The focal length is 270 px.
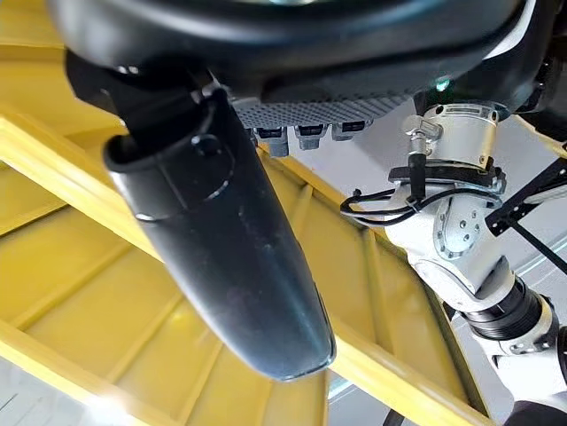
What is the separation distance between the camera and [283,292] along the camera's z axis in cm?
6.6

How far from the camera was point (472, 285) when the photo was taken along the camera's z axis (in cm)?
24.7

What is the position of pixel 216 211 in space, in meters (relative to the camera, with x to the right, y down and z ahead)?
(-0.013, -0.002, 0.053)

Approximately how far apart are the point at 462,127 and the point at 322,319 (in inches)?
9.38

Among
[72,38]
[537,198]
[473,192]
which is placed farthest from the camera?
[537,198]

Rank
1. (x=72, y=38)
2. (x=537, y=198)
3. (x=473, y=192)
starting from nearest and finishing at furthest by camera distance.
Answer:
(x=72, y=38), (x=473, y=192), (x=537, y=198)

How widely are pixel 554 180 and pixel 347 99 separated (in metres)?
0.815

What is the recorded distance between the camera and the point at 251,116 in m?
0.070

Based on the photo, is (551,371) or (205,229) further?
(551,371)

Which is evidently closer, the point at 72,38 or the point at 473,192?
the point at 72,38

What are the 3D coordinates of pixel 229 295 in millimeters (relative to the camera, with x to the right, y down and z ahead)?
(-13, 17, 62)

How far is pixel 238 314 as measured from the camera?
0.213 ft

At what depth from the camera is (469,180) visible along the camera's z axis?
9.01 inches

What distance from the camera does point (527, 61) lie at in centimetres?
22.2

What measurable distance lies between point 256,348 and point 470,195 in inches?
9.37

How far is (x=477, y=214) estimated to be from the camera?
0.762ft

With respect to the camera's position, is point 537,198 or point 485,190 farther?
point 537,198

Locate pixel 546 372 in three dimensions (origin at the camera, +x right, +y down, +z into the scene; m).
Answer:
(0.261, 0.152, 0.262)

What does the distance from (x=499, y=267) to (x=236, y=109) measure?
0.293 meters

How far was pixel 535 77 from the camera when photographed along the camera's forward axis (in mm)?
241

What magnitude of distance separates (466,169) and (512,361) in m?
0.216

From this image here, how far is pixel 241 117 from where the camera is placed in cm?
7.0
